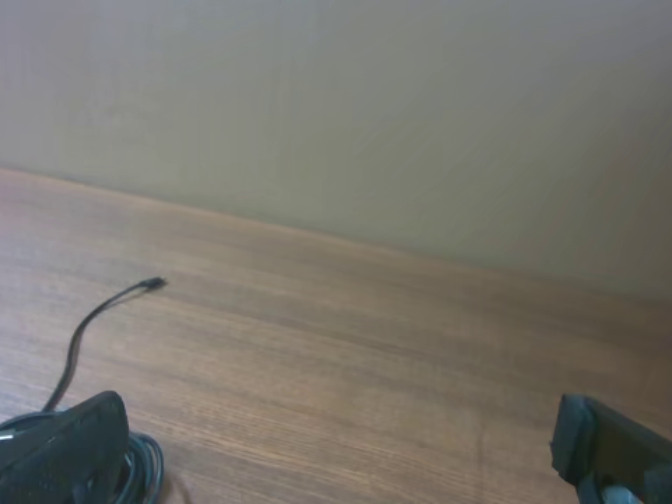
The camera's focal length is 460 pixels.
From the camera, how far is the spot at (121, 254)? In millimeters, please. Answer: 516mm
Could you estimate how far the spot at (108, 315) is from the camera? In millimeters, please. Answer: 414mm
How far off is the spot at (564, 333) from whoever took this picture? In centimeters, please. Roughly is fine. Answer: 49cm
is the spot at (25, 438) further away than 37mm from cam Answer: Yes
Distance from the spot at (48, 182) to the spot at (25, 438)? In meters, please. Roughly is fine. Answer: 0.73m
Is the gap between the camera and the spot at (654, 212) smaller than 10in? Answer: No
